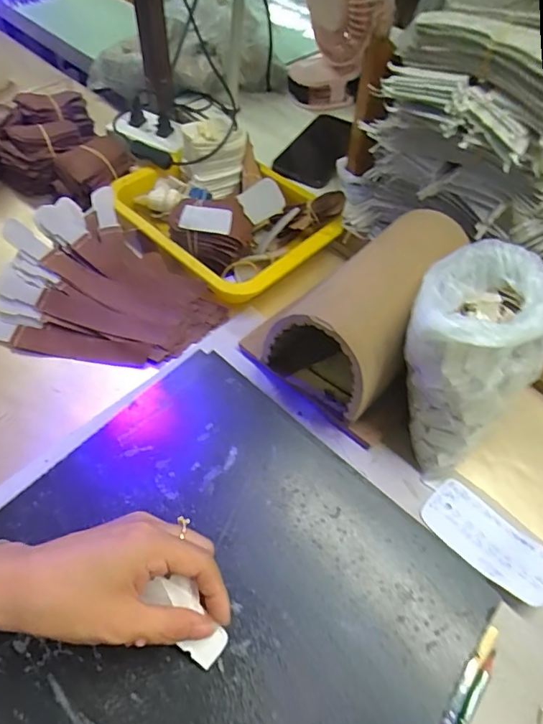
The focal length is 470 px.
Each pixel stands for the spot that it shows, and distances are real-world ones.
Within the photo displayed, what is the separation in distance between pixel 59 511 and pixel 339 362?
10.79 inches

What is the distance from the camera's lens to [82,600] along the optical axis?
0.253 metres

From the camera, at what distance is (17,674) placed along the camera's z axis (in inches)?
11.53

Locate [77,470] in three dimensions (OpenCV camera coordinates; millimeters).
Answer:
(-150, 83, 365)

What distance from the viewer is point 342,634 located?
12.35 inches

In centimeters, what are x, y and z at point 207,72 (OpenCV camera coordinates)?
(-9.7, -44.0, 68.5)

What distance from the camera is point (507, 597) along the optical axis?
1.213ft

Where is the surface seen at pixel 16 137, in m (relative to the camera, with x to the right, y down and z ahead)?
(-0.332, -0.292, 0.586)

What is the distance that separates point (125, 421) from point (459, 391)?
0.870 ft

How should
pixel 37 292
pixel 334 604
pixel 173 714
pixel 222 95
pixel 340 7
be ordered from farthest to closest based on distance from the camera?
pixel 222 95 → pixel 340 7 → pixel 37 292 → pixel 334 604 → pixel 173 714

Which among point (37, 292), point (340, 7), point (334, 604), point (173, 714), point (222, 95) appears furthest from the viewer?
point (222, 95)

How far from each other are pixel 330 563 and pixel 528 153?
0.371 m

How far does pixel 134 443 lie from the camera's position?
379mm

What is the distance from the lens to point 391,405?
452 mm

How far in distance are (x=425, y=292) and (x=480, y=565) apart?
0.723 ft

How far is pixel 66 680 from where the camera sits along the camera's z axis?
0.960ft

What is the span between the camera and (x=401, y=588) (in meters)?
0.331

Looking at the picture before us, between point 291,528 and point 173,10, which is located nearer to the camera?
point 291,528

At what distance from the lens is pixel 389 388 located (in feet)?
1.493

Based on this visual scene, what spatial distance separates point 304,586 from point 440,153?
412mm

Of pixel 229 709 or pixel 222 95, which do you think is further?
pixel 222 95

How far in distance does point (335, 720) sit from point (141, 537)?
0.158 meters

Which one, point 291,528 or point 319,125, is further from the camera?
point 319,125
